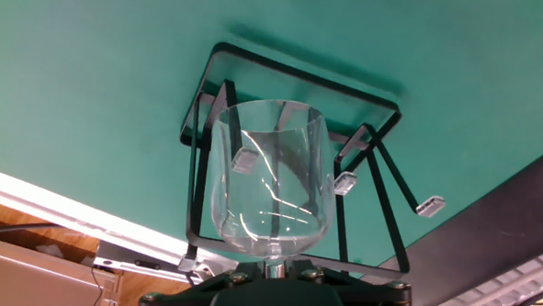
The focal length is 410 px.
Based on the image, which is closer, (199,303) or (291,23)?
(199,303)

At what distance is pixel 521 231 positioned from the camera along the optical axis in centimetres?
57.8

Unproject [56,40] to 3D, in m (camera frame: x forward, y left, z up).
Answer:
(0.357, 0.181, 0.095)

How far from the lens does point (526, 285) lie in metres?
0.73

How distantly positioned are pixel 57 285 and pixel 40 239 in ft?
0.66

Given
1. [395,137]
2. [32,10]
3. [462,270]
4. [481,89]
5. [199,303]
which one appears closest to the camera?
[199,303]

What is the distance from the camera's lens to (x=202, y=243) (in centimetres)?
28.8

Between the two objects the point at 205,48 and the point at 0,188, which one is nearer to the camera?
the point at 205,48

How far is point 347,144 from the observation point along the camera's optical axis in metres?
0.45

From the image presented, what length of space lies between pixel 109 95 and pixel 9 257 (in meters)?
1.56

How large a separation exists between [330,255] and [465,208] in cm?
20.3

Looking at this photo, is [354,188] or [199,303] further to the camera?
[354,188]

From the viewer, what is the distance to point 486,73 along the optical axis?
16.23 inches

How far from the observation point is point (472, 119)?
1.487 ft

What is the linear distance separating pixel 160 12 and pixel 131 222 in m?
0.29

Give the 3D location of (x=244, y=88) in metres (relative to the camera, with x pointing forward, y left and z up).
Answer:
(0.400, 0.026, 0.062)

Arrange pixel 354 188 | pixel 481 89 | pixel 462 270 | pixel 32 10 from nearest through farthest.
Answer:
pixel 32 10, pixel 481 89, pixel 354 188, pixel 462 270

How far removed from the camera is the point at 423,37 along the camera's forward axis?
378mm

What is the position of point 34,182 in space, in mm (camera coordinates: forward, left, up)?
(469, 264, -33)

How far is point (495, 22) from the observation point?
373mm

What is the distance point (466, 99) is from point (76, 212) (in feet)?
1.53

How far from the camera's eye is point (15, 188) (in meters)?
0.47

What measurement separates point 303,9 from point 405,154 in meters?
0.22
